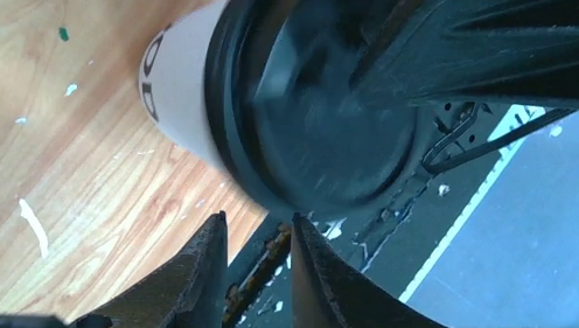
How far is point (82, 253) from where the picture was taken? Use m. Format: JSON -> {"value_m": 0.26}
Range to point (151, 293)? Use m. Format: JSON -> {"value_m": 0.09}
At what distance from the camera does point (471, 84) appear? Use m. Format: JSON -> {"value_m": 0.13}
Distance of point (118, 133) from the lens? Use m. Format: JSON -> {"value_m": 0.25}
